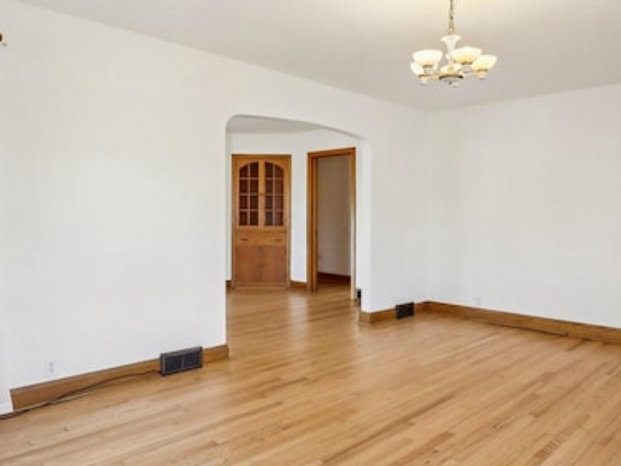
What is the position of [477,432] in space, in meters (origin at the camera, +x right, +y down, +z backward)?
(1.04, 1.24, -3.09)

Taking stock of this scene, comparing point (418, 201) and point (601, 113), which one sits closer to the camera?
point (601, 113)

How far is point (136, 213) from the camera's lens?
402 cm

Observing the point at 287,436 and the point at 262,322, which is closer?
the point at 287,436

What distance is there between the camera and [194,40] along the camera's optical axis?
4.07m

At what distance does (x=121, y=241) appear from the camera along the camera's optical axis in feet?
12.9

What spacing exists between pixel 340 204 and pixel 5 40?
7335 mm

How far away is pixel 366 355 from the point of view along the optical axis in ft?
15.6

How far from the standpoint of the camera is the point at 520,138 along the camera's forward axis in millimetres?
5994

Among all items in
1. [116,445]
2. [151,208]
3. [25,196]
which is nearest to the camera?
[116,445]

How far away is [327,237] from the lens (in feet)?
32.7

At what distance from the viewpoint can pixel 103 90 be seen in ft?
12.4

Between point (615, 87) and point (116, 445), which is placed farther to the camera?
point (615, 87)

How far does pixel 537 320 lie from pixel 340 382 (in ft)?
10.1

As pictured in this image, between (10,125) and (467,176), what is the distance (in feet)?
16.9

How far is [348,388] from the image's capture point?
3.85m

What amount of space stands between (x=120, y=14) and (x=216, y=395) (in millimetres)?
2868

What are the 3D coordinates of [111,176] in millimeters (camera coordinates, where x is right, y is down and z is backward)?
(-1544, -439, -3861)

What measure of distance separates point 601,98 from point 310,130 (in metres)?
4.34

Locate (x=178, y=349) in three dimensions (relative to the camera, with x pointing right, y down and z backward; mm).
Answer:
(-1137, 993, -4289)

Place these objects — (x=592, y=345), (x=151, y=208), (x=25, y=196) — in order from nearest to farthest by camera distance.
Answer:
(x=25, y=196)
(x=151, y=208)
(x=592, y=345)

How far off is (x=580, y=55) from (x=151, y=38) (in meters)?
3.70

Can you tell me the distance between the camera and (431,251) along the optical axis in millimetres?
6872
